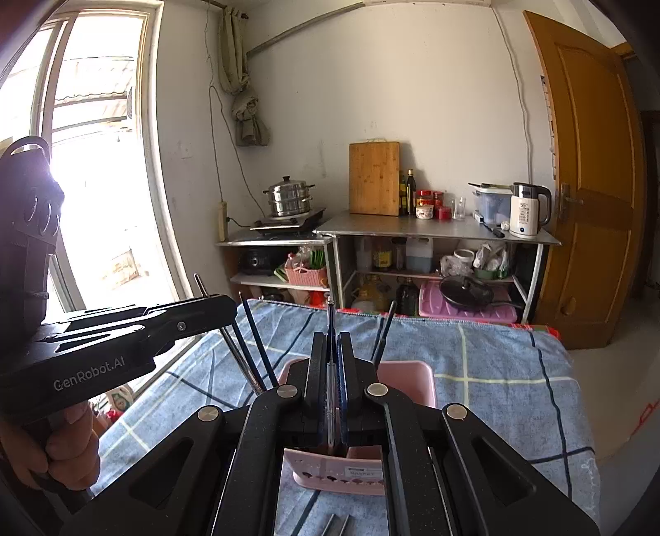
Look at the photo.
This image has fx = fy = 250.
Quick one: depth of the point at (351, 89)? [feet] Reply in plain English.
Looking through the camera, the point at (351, 89) is about 4.0 ft away.

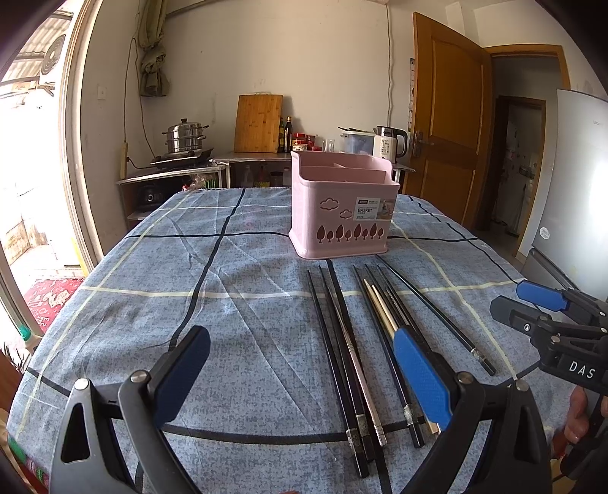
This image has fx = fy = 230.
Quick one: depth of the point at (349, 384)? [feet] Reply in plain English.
Looking through the camera, the point at (349, 384) is about 0.5 ft away.

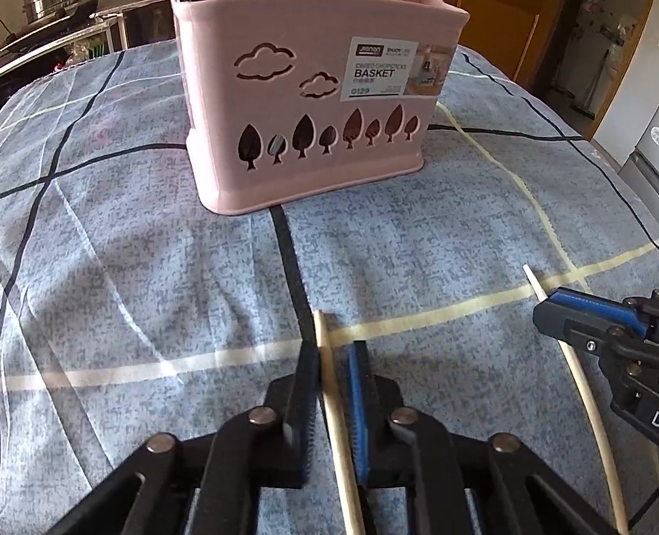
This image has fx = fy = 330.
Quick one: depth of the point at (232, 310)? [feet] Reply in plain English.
Looking through the camera, the point at (232, 310) is about 0.4 ft away.

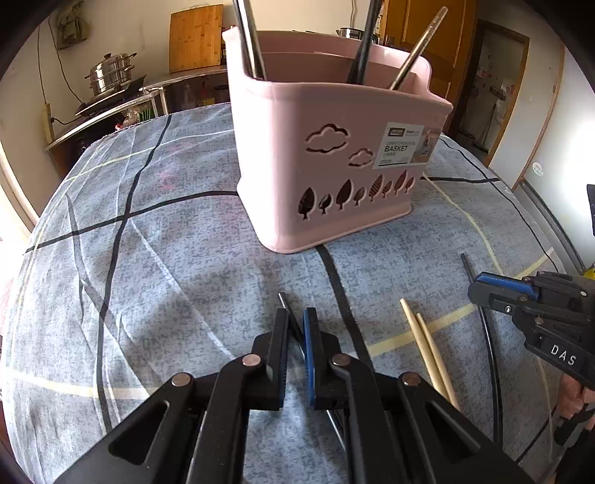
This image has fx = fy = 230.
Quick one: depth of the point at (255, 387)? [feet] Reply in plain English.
Looking through the camera, the point at (255, 387) is about 0.2 ft away.

